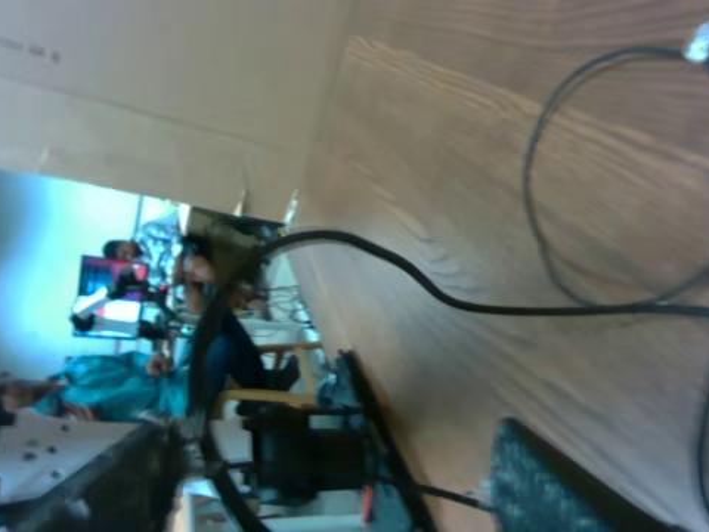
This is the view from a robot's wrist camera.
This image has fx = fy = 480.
Input: Guess how far the point at [669, 262] is from the lens. Report lengths in m. A rough figure will do.
Output: 0.29 metres
Input: From where this photo was taken, how far away is the point at [42, 312]? Report lengths in m. A rough figure will do.
Output: 3.38 metres
Input: Find the distance between the point at [554, 101] and the camera. Report lengths in m. A rough figure will do.
Output: 0.39 metres
